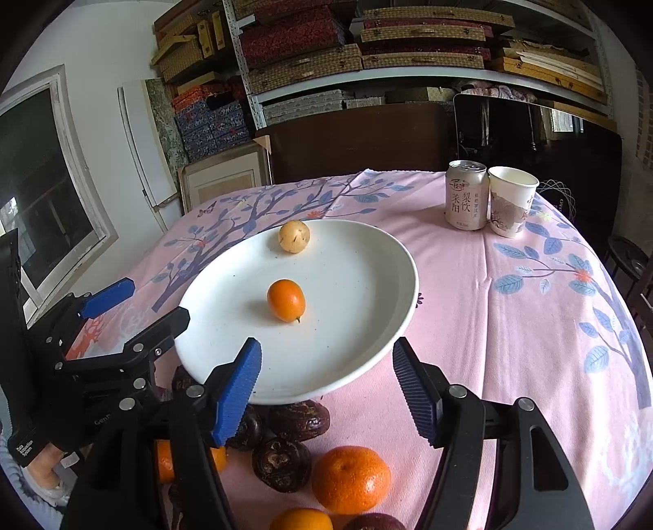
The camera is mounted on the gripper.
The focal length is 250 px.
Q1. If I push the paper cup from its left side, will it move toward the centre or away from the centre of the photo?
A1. away from the centre

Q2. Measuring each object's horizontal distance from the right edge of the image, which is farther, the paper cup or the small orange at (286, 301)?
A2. the small orange

